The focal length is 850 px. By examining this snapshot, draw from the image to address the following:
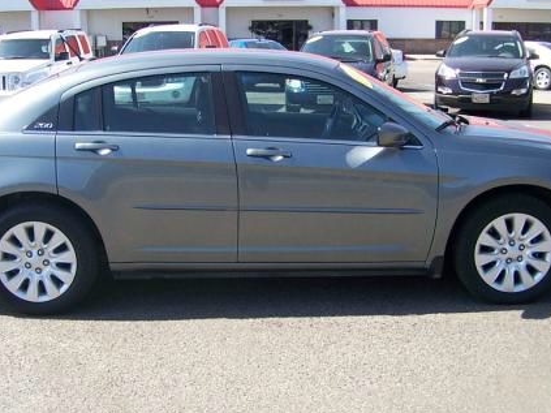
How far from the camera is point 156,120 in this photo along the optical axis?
5619 mm

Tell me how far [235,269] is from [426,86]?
22.7 metres

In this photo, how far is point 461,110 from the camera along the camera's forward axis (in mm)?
18206

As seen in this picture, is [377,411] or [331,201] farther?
[331,201]

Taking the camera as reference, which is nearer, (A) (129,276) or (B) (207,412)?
(B) (207,412)

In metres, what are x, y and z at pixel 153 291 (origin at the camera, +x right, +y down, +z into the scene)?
(-0.88, 0.61, 6.12)

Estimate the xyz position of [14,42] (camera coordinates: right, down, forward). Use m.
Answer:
(-5.49, -3.46, 17.84)

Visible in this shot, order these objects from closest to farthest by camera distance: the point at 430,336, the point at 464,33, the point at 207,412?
the point at 207,412, the point at 430,336, the point at 464,33

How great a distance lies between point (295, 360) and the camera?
483 cm

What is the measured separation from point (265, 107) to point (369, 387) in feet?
6.83

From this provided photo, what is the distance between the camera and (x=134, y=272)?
5.61 metres

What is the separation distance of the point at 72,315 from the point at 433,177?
8.27 feet

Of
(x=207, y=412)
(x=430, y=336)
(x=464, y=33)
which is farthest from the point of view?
(x=464, y=33)

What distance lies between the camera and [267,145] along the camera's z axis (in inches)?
218

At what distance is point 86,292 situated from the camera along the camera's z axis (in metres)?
5.57

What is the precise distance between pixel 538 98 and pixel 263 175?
18889 millimetres

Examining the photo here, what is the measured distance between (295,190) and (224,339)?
41.5 inches

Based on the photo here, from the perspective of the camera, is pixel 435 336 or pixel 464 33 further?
pixel 464 33

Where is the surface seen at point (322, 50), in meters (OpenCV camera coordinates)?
(1.02, -3.42, 18.77)

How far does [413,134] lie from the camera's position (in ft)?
18.5

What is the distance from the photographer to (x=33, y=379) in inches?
181

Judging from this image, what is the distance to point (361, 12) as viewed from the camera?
45981 millimetres

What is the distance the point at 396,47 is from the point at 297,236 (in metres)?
43.0
